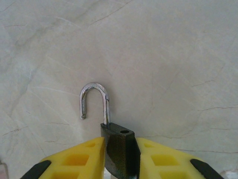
Operator: How far from the tips of my gripper is the dark padlock seen at x=119, y=146? Give it in inches.
Robot: Around 0.4 inches
